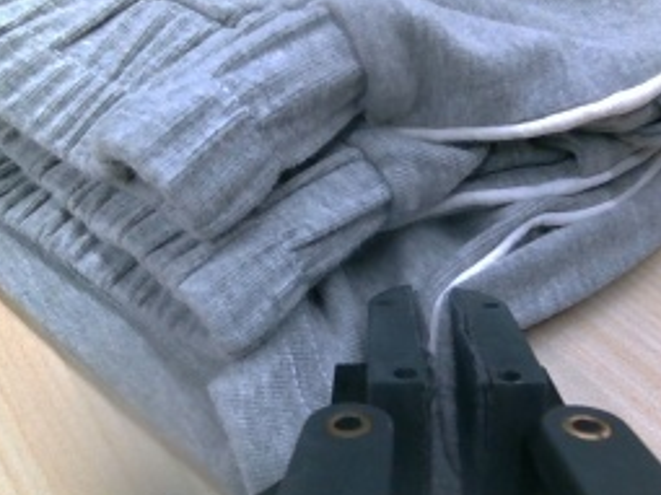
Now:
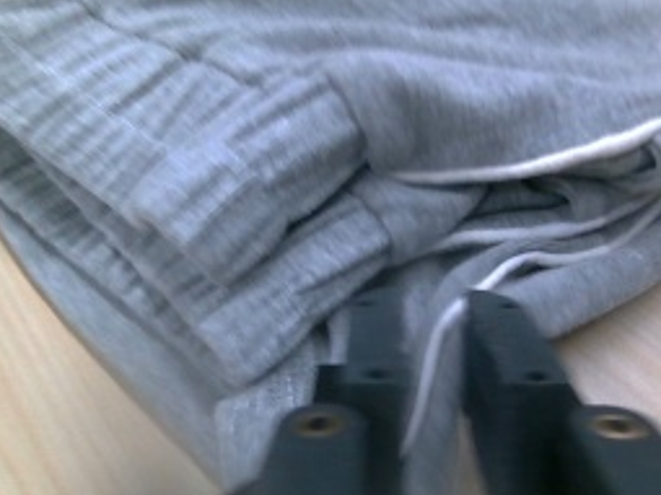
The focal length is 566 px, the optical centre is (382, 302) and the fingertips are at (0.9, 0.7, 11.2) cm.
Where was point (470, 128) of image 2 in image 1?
[476, 80]
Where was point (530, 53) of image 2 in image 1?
[525, 6]
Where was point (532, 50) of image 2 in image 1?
[527, 4]
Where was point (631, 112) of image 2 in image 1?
[642, 64]
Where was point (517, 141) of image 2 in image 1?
[523, 98]
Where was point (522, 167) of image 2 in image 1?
[528, 126]
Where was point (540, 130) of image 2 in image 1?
[547, 87]
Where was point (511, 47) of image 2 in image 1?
[508, 0]
